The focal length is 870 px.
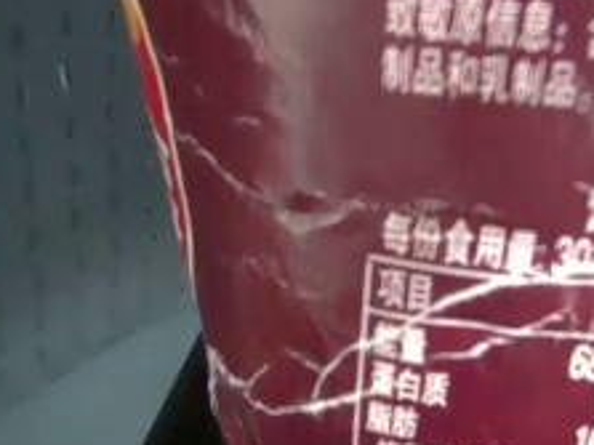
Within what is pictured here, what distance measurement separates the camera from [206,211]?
57 mm

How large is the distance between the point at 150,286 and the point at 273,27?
18.66 inches

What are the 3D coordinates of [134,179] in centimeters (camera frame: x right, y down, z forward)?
(-8.2, -2.1, 46.7)

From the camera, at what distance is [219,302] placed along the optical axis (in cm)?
6.0

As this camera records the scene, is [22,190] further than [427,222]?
Yes

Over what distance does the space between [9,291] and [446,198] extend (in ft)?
1.326

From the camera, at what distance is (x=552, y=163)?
0.048m

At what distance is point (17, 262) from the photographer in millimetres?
422

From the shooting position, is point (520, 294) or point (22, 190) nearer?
point (520, 294)

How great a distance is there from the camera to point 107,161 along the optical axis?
44.5 centimetres

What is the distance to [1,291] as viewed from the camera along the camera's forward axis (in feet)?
1.383

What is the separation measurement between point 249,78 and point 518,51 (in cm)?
1.5

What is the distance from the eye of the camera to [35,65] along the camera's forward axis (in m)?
0.391

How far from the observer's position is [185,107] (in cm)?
5.5

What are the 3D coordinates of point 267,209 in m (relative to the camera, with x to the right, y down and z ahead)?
(-0.002, -0.001, 0.054)

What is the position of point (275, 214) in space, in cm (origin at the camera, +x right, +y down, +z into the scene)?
(-0.1, 0.0, 5.4)

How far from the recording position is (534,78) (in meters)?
0.046

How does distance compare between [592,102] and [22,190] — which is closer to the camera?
[592,102]

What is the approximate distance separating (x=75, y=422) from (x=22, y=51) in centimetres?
18.8

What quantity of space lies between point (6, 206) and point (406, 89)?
0.381 metres
